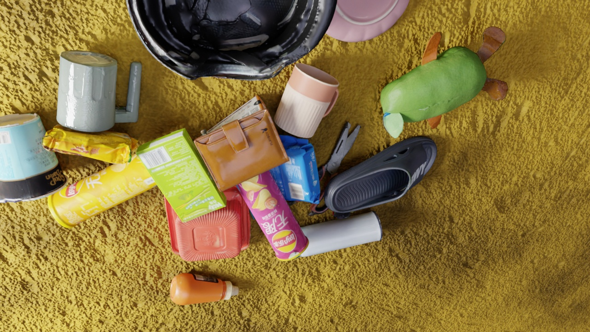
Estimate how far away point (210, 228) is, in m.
0.788
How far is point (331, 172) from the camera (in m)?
0.853
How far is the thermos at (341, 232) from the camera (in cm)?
92.2
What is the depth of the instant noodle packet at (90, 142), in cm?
68.0
